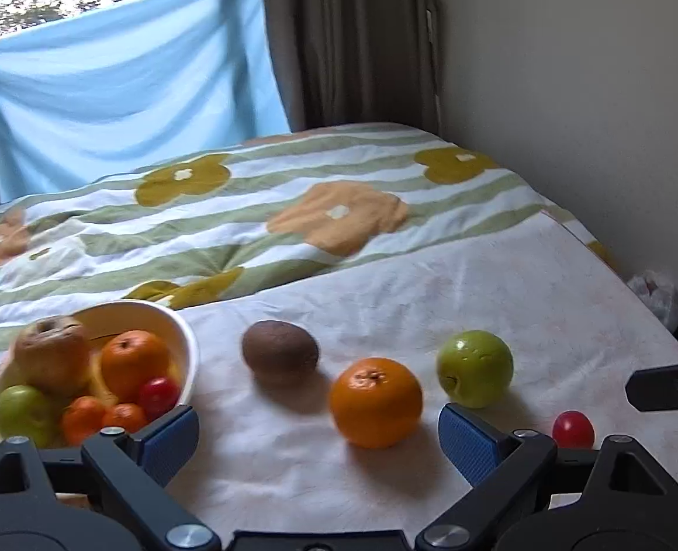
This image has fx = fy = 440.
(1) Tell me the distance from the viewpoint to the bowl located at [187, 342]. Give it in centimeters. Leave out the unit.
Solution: 31.2
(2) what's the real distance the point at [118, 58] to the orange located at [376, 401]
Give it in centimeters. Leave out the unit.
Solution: 151.1
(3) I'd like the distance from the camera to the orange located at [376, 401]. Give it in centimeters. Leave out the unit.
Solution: 25.4
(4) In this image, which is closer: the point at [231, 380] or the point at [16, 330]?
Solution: point at [231, 380]
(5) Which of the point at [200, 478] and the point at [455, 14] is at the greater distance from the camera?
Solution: point at [455, 14]
